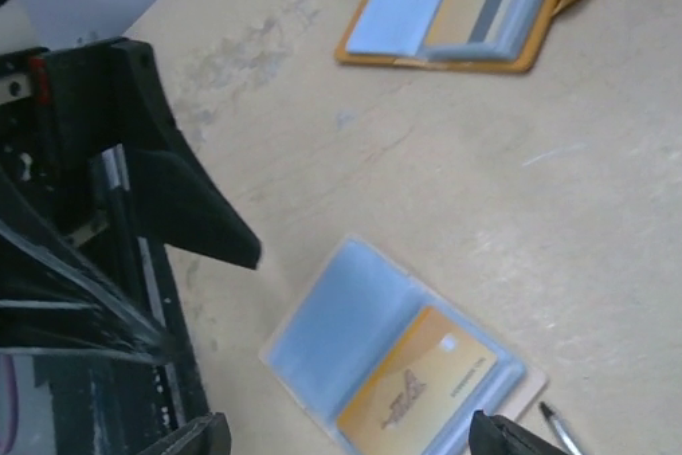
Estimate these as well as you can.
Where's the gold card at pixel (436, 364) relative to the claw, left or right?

right

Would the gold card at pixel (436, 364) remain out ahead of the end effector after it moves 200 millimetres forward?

no

